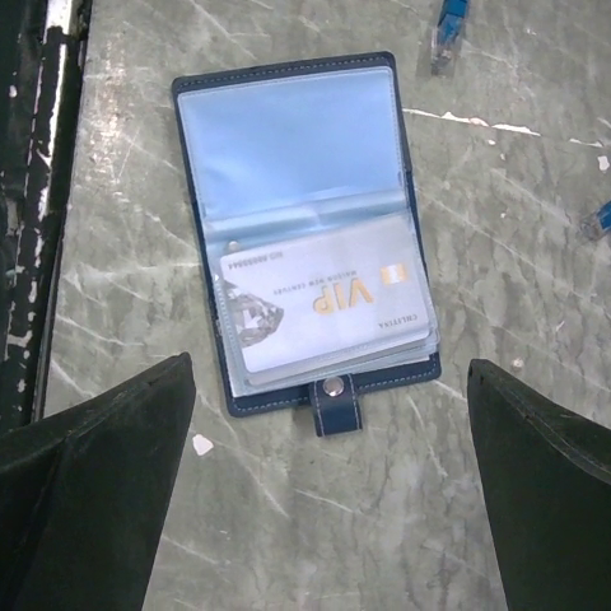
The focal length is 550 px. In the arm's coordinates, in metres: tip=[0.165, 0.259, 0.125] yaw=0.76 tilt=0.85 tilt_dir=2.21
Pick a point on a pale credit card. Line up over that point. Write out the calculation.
Pale credit card: at (329, 302)
Going straight down, the gripper lands at: (308, 339)
Offset right in the picture: about 0.009 m
Offset up in the picture: about 0.017 m
Picture right, in the arm's axes = (cos(yaw), sin(yaw)) = (cos(0.76), sin(0.76)) = (0.725, 0.689)
Picture up, in the arm's axes = (-sin(yaw), cos(yaw)) = (-0.689, 0.725)
Move = offset right * picture right + offset up * picture up = 0.009 * (0.725, 0.689) + 0.017 * (-0.689, 0.725) = (-0.005, 0.019) m
Goal = tip + move = (0.165, 0.259) + (-0.005, 0.019) = (0.160, 0.278) m
Distance to move = sqrt((-0.005)^2 + 0.019^2) = 0.01965 m
Lined up already (within 0.02 m)? 0.01965 < 0.02, so yes
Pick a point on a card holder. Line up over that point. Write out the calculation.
Card holder: at (299, 177)
Going straight down, the gripper lands at: (308, 339)
Offset right in the picture: about -0.003 m
Offset up in the picture: about 0.073 m
Picture right, in the arm's axes = (cos(yaw), sin(yaw)) = (cos(0.76), sin(0.76)) = (0.725, 0.689)
Picture up, in the arm's axes = (-sin(yaw), cos(yaw)) = (-0.689, 0.725)
Move = offset right * picture right + offset up * picture up = -0.003 * (0.725, 0.689) + 0.073 * (-0.689, 0.725) = (-0.052, 0.051) m
Goal = tip + move = (0.165, 0.259) + (-0.052, 0.051) = (0.113, 0.310) m
Distance to move = sqrt((-0.052)^2 + 0.051^2) = 0.073 m
Lined up already (within 0.02 m)? 0.073 >= 0.02, so no
